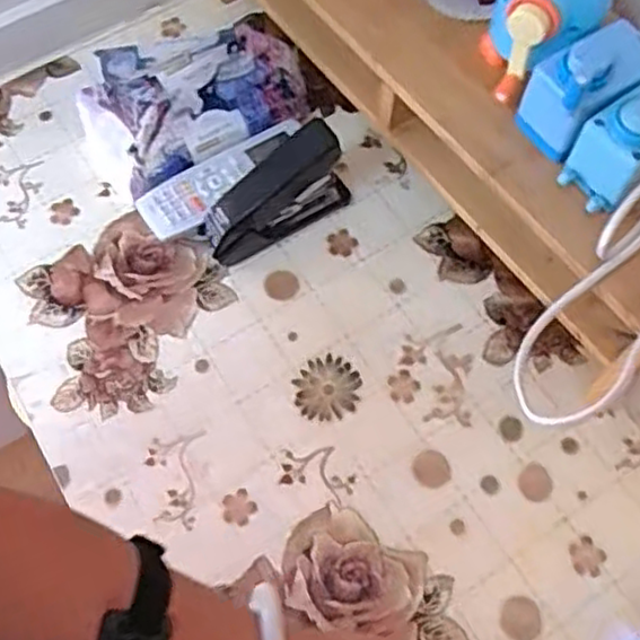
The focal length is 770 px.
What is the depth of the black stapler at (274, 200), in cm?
60.5
